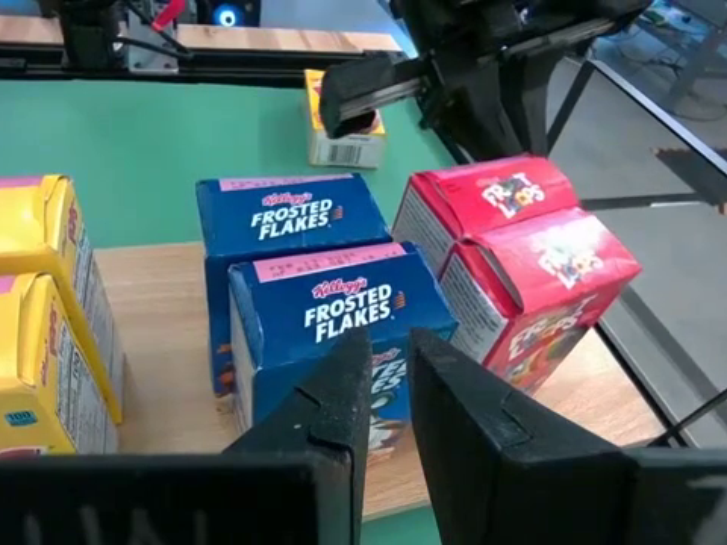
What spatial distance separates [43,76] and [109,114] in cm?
9.0

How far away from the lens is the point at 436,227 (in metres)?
0.209

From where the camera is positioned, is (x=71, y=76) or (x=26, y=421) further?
(x=71, y=76)

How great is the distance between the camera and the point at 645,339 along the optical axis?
1.571m

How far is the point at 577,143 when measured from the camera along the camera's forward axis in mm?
2389

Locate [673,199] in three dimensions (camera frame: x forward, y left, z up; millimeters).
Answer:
(2184, -1359, 324)

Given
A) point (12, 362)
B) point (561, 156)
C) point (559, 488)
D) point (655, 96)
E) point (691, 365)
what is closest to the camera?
point (559, 488)

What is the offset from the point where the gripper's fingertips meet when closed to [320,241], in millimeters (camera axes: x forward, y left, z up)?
(72, 24, 29)

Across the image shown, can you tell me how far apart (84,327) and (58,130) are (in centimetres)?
35.3

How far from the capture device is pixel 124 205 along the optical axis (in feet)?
1.322

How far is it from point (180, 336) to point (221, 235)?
13.2 centimetres

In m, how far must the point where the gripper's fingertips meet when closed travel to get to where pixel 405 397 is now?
0.095

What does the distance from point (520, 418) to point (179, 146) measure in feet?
1.548

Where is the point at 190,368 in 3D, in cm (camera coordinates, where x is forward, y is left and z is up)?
(27.3, 9.7, -5.3)

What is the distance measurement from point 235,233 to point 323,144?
0.318 m

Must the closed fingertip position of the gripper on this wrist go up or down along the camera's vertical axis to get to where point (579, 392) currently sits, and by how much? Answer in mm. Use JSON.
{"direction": "down", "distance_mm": 57}

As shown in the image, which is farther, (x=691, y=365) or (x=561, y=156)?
(x=561, y=156)

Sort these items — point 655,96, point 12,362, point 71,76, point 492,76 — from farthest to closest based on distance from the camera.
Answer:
point 655,96 → point 71,76 → point 492,76 → point 12,362

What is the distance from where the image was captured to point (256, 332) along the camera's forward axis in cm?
15.1

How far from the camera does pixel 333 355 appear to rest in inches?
3.54

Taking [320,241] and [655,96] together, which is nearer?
[320,241]

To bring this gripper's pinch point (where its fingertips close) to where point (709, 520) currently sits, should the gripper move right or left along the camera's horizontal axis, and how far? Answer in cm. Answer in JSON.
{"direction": "right", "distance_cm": 1.8}

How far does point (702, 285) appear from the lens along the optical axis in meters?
1.809

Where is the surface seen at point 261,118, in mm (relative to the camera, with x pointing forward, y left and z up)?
(527, 110, 165)

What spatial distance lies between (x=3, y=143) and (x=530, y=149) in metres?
0.441

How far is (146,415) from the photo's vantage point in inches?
9.87

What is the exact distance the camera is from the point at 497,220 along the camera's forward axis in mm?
207
